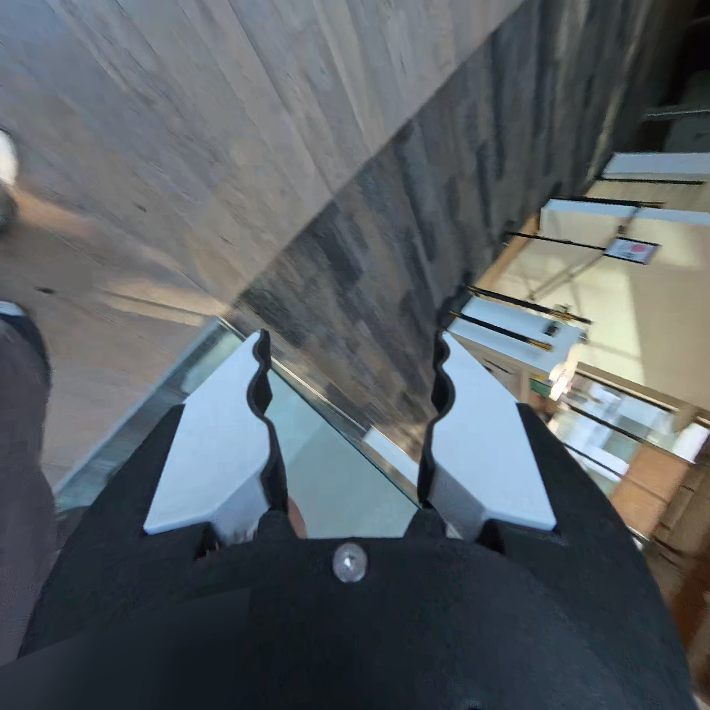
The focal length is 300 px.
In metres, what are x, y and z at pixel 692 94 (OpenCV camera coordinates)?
(4.885, -3.781, 4.317)

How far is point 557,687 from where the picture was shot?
3.8 centimetres

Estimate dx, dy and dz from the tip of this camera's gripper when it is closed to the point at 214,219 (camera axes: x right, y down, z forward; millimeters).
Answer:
(-602, -568, 1125)

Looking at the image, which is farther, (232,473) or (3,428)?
(3,428)

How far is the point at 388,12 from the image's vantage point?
1.38m

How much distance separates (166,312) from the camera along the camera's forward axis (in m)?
1.31

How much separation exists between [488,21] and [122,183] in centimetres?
224.4

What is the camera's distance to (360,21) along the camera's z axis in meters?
1.32

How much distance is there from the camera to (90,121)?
37.01 inches

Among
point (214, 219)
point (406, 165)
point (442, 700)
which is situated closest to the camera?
point (442, 700)

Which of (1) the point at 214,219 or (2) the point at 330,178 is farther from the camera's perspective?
(2) the point at 330,178

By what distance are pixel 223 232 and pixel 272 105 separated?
1.817 ft

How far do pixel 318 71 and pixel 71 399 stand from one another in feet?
5.69

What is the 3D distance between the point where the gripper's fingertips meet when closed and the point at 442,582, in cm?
11.8

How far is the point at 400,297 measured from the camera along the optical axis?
2.35 metres

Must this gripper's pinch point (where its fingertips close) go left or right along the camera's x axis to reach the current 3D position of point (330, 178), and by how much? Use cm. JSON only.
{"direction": "left", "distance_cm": 12.4}

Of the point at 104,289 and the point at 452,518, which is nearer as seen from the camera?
the point at 452,518

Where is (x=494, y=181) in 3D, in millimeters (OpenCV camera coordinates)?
(1180, -1467, 2512)

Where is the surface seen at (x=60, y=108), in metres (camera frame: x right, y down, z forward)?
(-0.880, -0.736, 0.890)

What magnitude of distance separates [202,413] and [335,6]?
1.86 m

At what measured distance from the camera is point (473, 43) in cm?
177.0

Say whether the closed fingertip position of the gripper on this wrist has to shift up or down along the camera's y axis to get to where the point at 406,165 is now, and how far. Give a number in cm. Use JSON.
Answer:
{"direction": "up", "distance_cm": 114.8}

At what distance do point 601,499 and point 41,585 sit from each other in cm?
40.5

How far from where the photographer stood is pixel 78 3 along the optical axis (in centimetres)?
83.7

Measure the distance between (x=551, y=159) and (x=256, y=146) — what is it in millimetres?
3159

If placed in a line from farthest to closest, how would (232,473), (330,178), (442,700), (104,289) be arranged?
1. (330,178)
2. (104,289)
3. (232,473)
4. (442,700)

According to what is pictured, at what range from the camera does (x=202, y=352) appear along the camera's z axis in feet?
4.88
